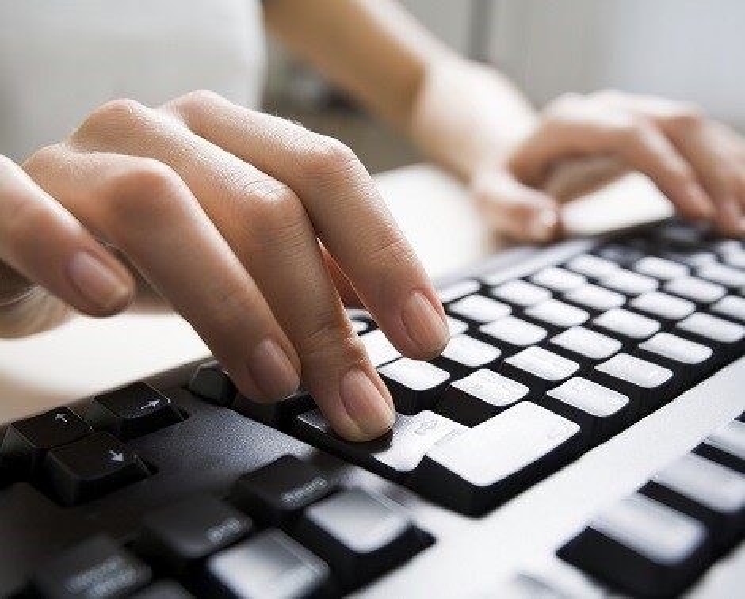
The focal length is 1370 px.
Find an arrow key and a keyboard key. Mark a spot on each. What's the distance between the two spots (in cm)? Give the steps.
Arrow key: pixel (91, 468), depth ≈ 23.7 cm
Keyboard key: pixel (498, 458), depth ≈ 24.3 cm
Offset across the image ≈ 7.1 cm
Depth offset = 24.3 - 23.7 = 0.6 cm
Distance = sqrt(offset across the image^2 + depth offset^2) = sqrt(7.1^2 + 0.6^2) = 7.1 cm
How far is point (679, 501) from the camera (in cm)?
23.0
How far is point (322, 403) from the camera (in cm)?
26.1
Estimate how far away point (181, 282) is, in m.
0.253
